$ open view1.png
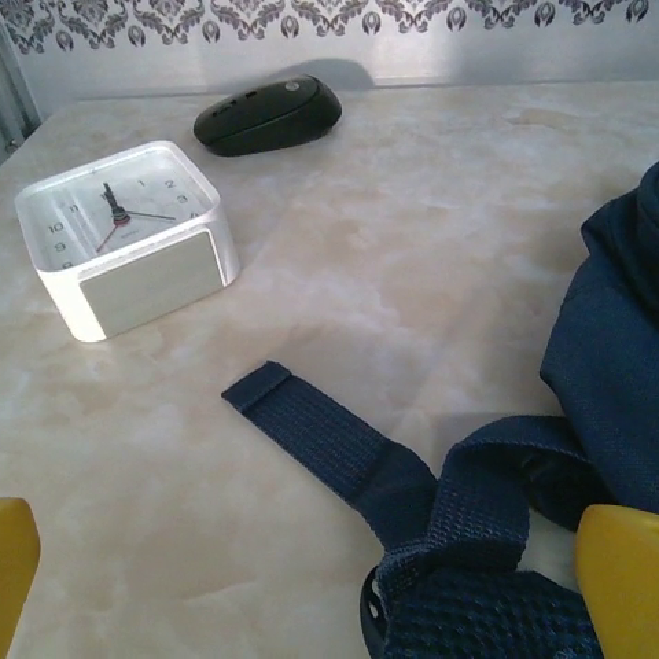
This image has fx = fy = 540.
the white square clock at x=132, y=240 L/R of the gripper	left
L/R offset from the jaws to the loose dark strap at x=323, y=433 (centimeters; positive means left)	-0.7
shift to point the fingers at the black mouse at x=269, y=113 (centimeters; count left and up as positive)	[2.2, 4.8]
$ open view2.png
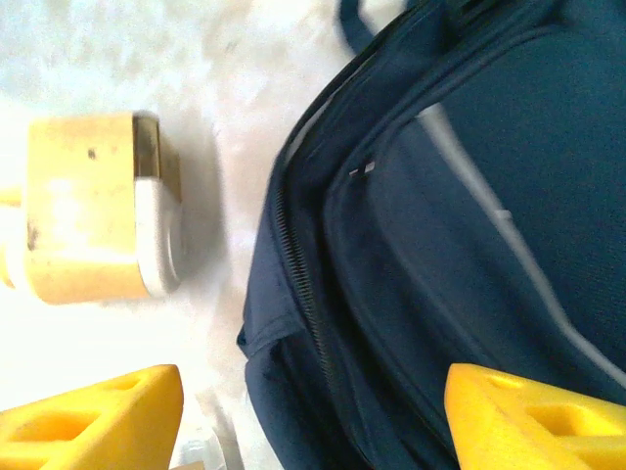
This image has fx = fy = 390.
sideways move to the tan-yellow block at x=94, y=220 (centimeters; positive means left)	9.5
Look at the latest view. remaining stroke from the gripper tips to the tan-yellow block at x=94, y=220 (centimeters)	8.5
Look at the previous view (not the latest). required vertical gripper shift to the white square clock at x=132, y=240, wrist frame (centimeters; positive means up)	0.5
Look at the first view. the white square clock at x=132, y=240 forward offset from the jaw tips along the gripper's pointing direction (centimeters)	16.1
